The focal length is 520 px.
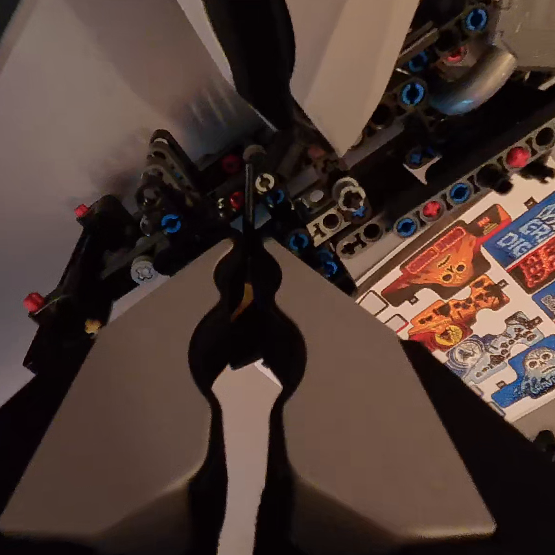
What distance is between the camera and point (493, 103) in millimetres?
148

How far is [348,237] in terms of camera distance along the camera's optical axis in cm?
14.7

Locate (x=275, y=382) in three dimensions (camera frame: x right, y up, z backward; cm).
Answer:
(-0.2, -5.0, -24.6)

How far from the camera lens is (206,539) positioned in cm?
29.4

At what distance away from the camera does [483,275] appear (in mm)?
216

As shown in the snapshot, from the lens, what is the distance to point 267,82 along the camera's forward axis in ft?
0.379

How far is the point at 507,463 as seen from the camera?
0.242 ft

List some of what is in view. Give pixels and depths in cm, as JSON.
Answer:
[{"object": "thin black axle", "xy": [250, 206], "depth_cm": 13.7}]

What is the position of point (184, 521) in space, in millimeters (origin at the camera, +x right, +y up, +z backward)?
(-13, -33, -69)

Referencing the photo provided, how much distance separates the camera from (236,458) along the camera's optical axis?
270 mm

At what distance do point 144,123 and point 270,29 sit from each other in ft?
0.310

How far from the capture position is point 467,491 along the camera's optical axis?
0.229ft
